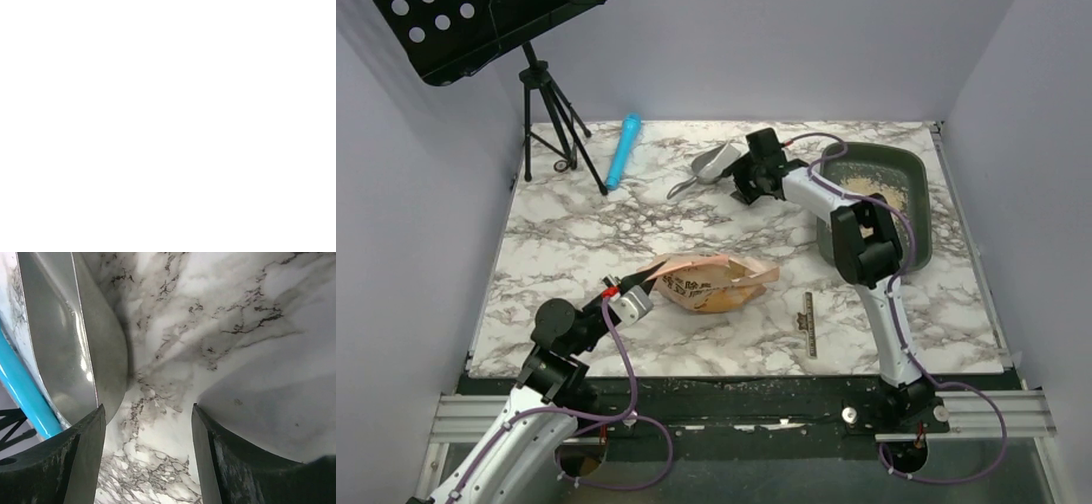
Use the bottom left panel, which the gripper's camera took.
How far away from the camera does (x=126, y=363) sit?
16.9cm

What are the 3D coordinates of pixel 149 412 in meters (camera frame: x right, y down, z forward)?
(-0.014, 0.026, 0.189)

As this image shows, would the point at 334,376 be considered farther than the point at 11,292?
No

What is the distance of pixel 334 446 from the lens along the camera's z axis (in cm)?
10.4

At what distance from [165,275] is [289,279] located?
2.21 inches

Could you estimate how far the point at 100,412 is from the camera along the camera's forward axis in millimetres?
138

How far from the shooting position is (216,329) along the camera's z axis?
11.6cm

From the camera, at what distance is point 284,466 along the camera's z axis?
68 mm

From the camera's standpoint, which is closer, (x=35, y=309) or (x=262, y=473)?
(x=262, y=473)

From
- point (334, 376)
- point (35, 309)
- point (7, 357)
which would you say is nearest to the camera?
point (334, 376)

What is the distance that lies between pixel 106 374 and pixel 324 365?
0.364 ft

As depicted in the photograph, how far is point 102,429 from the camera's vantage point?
5.42 inches

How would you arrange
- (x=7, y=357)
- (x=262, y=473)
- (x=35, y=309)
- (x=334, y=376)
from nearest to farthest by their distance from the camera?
(x=262, y=473) → (x=334, y=376) → (x=35, y=309) → (x=7, y=357)

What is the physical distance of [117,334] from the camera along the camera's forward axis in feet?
0.498

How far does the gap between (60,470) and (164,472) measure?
15.2 centimetres

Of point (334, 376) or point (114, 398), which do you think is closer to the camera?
point (334, 376)

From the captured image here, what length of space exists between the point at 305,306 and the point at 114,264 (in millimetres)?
101

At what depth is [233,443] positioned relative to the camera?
0.094 meters

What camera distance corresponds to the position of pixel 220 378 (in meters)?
0.128

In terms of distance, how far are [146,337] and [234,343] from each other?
2.27 inches

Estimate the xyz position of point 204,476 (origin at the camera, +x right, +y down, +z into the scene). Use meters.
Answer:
(0.017, 0.045, 0.115)

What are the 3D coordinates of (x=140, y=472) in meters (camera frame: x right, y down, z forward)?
(-0.029, 0.097, 0.257)

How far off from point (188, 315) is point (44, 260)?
0.326 ft
